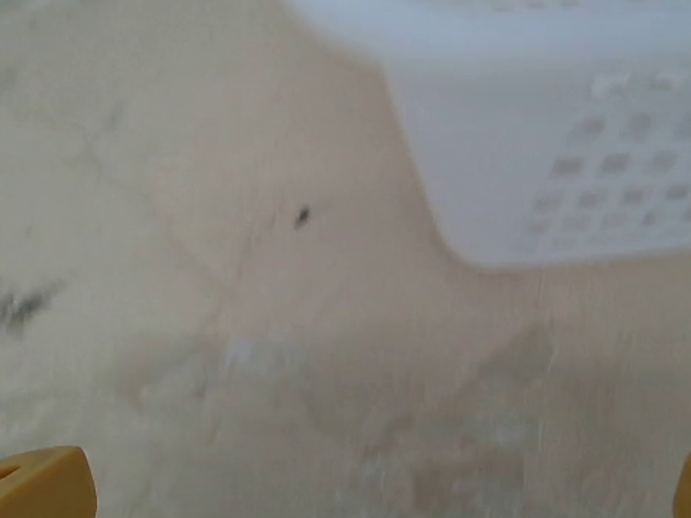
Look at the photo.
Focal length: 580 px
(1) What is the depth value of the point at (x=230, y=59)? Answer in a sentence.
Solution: It's about 26.6 cm away.
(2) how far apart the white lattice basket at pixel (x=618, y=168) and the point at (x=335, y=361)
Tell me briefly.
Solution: roughly 9.1 cm
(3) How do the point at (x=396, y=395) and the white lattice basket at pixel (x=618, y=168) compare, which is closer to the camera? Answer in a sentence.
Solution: The nearer one is the white lattice basket at pixel (x=618, y=168).
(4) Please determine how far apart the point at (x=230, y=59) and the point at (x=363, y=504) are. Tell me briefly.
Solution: Looks like 20.3 cm.
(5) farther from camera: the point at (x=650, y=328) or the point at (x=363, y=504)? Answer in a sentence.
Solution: The point at (x=650, y=328) is farther.
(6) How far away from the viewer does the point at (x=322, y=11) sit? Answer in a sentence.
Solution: The depth is 8.9 cm.
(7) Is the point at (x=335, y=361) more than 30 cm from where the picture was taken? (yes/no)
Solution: no
